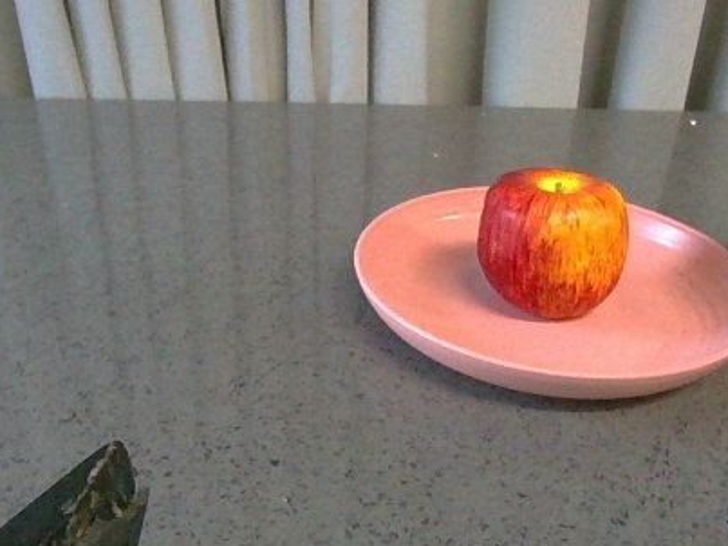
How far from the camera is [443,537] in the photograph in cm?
23.4

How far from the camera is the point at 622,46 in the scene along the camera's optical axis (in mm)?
726

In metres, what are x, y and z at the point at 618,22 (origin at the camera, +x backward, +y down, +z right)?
(-0.726, -0.249, 0.254)

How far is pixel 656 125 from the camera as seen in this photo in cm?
68.1

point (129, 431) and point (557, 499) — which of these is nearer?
point (557, 499)

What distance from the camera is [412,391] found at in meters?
0.304

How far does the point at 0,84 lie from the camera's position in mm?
731

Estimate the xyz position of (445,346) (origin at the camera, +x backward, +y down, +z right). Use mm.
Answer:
(-288, 29, 33)

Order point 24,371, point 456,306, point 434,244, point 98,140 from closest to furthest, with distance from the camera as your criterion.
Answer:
point 24,371 < point 456,306 < point 434,244 < point 98,140

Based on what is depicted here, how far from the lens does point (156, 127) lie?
63.9 centimetres

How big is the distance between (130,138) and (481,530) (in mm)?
486

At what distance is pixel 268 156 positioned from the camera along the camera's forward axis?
0.580 m

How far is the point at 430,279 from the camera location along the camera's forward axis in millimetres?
381

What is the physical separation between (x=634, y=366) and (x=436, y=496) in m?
0.122

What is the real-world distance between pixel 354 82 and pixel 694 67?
1.141 ft

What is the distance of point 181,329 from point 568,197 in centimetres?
19.1

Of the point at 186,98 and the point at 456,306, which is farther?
the point at 186,98
